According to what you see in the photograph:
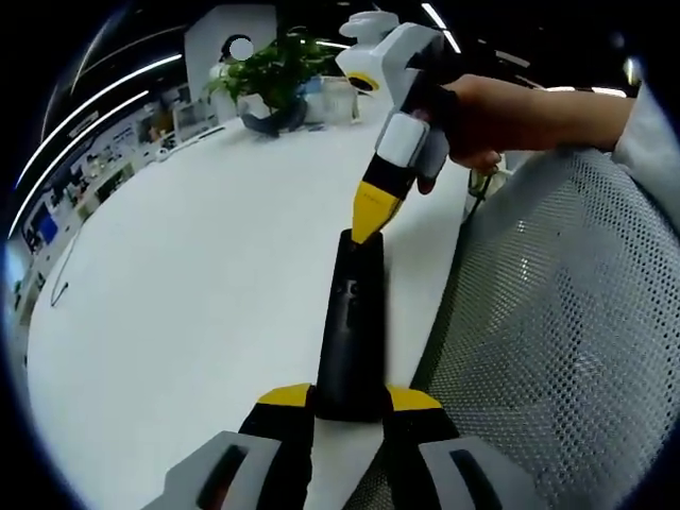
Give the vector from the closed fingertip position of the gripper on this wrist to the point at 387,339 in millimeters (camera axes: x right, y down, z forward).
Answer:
(26, -7, 20)

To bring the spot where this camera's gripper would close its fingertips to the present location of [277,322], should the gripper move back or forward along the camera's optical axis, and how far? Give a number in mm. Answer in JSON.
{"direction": "forward", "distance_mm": 28}

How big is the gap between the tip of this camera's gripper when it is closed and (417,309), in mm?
64

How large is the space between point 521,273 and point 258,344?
18.5 centimetres

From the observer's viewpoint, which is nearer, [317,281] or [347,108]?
[317,281]

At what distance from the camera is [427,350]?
151 millimetres

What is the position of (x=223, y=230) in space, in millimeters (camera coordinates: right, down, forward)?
(-146, -50, 224)

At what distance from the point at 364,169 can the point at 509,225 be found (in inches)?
8.74

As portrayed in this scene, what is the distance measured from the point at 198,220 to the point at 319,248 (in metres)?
0.185

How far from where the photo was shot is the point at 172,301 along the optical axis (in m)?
0.162

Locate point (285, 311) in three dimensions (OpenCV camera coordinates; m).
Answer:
(-0.049, 0.028, 0.159)

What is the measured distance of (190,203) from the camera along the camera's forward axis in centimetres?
27.4

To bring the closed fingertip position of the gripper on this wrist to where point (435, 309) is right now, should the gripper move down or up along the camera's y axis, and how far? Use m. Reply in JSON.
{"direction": "up", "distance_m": 0.024}

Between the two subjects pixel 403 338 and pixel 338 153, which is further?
pixel 338 153

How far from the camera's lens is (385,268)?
0.600ft

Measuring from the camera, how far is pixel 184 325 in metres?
0.147

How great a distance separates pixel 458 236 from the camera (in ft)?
0.724

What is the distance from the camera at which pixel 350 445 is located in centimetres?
10.0

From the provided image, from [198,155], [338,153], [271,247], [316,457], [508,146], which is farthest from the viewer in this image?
[198,155]

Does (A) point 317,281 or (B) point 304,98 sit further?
(B) point 304,98

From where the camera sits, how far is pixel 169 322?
14.8 centimetres

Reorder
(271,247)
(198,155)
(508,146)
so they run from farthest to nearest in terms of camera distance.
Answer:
(198,155) → (271,247) → (508,146)

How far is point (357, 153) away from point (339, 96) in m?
0.255

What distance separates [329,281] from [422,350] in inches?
3.43

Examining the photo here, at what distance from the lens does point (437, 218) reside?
22.7 centimetres

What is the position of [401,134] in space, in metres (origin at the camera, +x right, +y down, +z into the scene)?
(0.028, -0.079, 0.108)

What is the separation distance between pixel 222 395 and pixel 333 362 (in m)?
0.084
